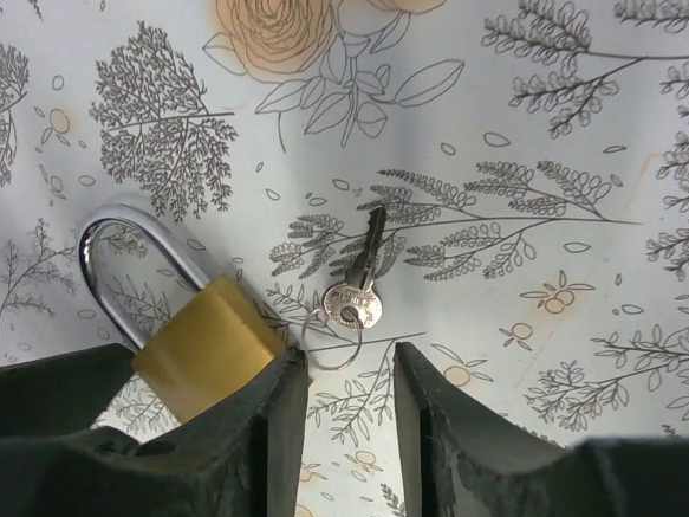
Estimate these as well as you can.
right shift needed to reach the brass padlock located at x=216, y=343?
no
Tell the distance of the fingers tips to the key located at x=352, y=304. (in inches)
approx 1.1 inches
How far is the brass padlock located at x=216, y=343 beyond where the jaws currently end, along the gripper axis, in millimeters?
About 20 millimeters along the axis.
